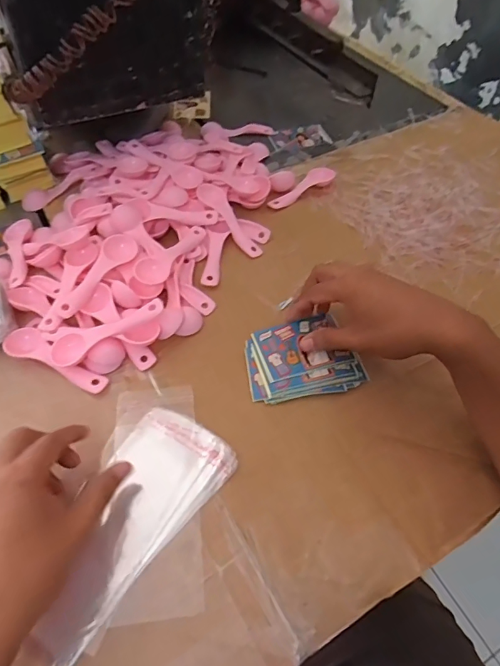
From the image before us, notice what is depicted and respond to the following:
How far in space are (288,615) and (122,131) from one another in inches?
26.54

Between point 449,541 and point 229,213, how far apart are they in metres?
0.41

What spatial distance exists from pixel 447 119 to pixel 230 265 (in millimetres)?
505

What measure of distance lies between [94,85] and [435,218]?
44.0cm

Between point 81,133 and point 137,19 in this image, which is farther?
point 81,133

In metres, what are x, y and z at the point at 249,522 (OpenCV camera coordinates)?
(0.000, 0.152, 0.358)

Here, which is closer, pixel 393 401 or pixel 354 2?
pixel 393 401

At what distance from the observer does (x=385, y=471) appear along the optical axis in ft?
1.30

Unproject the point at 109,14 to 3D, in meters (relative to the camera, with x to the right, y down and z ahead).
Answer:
(-0.135, -0.307, 0.432)

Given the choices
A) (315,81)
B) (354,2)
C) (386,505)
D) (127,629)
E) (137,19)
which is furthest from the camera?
(354,2)

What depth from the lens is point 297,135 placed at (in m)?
0.71

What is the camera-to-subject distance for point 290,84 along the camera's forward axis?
31.57 inches

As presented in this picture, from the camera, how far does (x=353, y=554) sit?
353 mm

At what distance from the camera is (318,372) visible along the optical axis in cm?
43.5

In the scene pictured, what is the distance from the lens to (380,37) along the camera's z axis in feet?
4.73

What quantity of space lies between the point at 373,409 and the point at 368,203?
29.6cm

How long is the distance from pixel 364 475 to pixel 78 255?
36.7 cm

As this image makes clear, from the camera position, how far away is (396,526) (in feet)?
1.21

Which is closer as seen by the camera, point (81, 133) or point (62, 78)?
point (62, 78)

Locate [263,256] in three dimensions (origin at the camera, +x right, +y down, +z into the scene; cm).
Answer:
(1.6, -9.1, 53.5)

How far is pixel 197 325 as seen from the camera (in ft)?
1.52

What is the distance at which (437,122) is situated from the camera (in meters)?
0.74

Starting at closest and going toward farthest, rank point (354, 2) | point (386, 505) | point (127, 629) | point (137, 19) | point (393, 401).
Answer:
point (127, 629), point (386, 505), point (393, 401), point (137, 19), point (354, 2)
